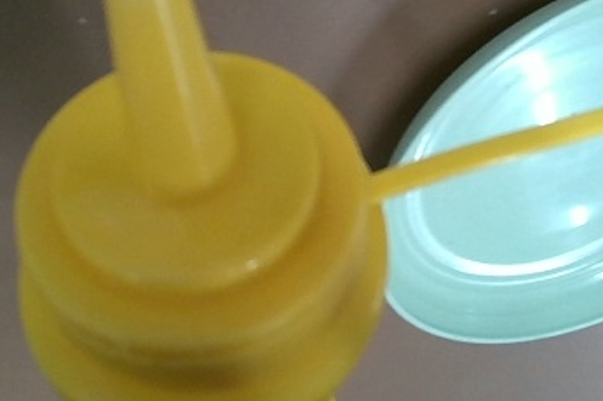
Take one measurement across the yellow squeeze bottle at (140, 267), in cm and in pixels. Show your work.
Real span ≈ 5.7 cm
Opposite edges: (39, 360), (323, 100)
Span in pixels = √((323 − 39)² + (360 − 100)²) = 385 px
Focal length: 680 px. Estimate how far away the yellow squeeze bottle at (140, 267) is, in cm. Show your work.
Distance from the camera = focal length × real span ÷ span in pixels = 680 × 5.7 ÷ 385 = 10.1 cm
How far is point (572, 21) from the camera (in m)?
0.235
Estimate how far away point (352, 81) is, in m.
0.244
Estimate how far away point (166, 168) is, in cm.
9.6
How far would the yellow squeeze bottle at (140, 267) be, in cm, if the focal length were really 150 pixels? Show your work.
Distance from the camera = focal length × real span ÷ span in pixels = 150 × 5.7 ÷ 385 = 2.2 cm
